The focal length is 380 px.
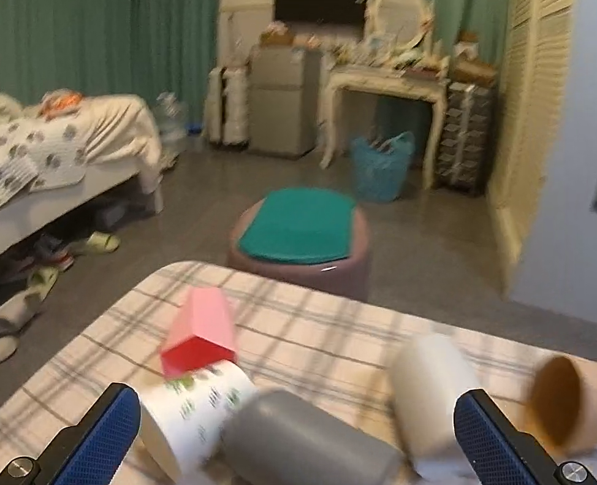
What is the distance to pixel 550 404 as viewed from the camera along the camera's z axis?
0.26 metres

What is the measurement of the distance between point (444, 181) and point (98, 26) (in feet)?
10.17

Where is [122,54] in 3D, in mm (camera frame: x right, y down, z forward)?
(-1639, -1818, 2985)

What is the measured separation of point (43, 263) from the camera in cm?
127.6

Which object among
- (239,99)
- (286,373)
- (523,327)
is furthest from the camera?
(239,99)

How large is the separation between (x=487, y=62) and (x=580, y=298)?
1.77 meters

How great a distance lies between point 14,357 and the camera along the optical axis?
88.8 centimetres

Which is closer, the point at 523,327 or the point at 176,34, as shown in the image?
the point at 523,327

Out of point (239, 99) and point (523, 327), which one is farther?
point (239, 99)

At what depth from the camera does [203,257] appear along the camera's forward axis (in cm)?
144.9

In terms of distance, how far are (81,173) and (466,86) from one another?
2058 mm

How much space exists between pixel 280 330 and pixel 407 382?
15.3cm

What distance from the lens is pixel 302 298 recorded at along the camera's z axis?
42.0 cm

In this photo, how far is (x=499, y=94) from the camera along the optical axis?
81.84 inches

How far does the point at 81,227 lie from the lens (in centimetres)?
155.8

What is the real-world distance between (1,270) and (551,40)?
2.48 metres

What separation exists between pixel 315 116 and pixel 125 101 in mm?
1587

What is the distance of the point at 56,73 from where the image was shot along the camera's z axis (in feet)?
7.78

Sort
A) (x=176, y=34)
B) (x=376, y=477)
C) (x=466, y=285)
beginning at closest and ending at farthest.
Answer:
(x=376, y=477) < (x=466, y=285) < (x=176, y=34)

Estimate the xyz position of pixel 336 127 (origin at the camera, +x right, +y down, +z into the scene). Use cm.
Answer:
(26.6, -81.2, 256.5)

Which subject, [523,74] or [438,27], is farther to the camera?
[438,27]

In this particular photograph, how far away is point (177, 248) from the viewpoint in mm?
1513

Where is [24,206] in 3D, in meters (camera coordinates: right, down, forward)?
(-0.928, -0.147, 1.036)
